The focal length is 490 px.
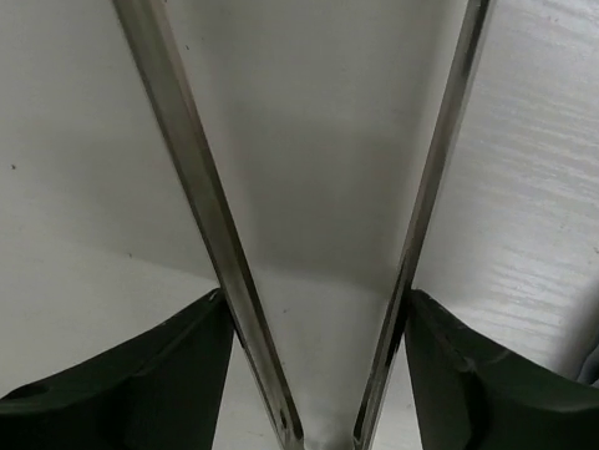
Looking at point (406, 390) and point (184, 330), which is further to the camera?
point (406, 390)

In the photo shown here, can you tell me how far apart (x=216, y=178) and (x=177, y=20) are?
0.141 feet

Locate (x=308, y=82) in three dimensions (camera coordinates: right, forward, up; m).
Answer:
(0.003, 0.130, 0.037)

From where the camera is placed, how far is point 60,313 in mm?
181

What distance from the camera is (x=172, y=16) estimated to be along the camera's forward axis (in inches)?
5.15

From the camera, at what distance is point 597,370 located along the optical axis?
0.137 m

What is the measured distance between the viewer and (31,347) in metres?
0.191

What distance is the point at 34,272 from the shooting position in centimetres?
17.6

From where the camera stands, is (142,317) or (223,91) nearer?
(223,91)

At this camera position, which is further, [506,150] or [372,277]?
[372,277]

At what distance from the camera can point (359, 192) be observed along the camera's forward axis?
13.9cm

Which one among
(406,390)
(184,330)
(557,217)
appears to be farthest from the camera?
(406,390)

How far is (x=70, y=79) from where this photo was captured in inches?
5.66

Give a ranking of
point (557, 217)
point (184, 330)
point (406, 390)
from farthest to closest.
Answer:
point (406, 390) → point (557, 217) → point (184, 330)

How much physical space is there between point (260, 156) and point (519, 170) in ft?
0.234

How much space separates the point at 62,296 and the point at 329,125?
0.376 ft

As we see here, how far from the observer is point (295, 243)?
0.150 metres

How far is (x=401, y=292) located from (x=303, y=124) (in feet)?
0.193

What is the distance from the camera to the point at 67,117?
0.488 ft

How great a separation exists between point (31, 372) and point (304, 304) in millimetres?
119

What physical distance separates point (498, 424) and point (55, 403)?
0.059 metres

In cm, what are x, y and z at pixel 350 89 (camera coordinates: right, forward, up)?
(1.4, 12.8, 3.5)

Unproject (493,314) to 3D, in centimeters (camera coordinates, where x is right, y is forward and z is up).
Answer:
(6.0, 14.5, -2.8)
